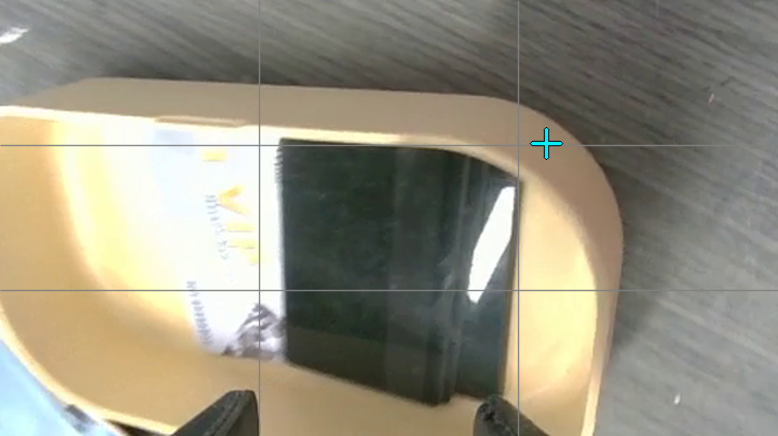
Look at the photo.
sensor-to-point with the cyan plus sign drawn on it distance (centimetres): 16.4
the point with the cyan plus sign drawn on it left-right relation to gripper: right
